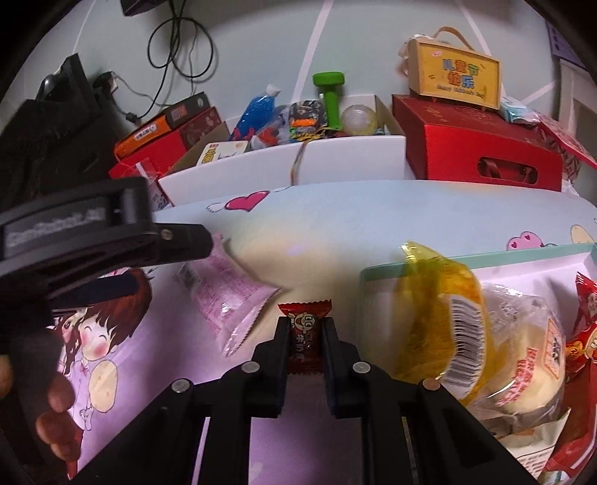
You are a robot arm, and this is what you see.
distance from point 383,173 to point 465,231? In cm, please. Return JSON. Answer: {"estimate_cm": 14.2}
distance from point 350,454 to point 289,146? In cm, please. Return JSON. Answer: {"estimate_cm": 32.0}
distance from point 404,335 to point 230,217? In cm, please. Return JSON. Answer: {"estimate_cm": 21.9}
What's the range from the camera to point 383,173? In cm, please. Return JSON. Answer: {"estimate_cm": 27.6}
